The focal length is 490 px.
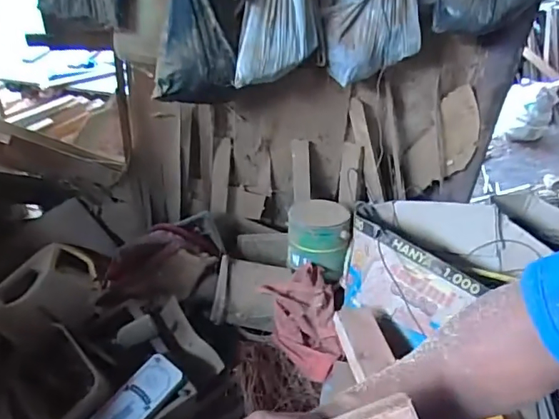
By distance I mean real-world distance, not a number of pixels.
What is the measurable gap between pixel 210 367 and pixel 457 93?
1.085 meters

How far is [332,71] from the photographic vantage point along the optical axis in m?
1.326

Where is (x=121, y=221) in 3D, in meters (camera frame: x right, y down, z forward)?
(-0.510, 0.039, 1.592)

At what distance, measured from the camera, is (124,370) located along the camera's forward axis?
46.83 inches

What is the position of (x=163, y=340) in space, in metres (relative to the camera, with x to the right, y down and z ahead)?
(-0.298, 0.338, 1.270)

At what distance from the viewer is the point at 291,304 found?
1302 mm

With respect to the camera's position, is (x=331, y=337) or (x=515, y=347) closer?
(x=515, y=347)

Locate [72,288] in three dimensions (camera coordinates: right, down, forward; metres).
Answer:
(-0.591, 0.224, 1.412)

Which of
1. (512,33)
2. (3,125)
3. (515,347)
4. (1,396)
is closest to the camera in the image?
(515,347)

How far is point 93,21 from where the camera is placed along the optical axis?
1117 mm

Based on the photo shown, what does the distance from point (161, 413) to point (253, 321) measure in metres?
0.355

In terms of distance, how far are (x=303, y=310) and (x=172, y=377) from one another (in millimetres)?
364

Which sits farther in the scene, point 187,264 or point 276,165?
point 276,165

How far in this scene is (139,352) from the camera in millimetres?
1237

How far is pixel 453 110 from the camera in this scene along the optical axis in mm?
1549

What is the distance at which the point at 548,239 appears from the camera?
4.759 ft

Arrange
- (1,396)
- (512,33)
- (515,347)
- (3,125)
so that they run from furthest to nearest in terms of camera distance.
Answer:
(3,125)
(512,33)
(1,396)
(515,347)

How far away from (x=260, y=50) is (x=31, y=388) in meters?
0.990

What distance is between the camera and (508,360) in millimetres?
378

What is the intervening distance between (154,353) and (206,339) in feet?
0.446

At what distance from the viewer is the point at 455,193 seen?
1710mm

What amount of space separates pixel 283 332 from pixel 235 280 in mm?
202

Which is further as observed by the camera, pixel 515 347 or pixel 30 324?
pixel 30 324
